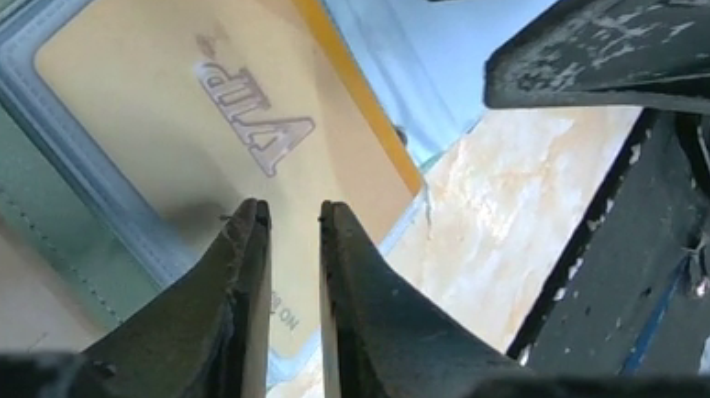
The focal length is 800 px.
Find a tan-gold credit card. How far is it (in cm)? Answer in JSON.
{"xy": [202, 72], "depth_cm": 15.1}
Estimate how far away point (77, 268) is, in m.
0.143
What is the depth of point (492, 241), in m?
0.236
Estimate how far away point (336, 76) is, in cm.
17.0
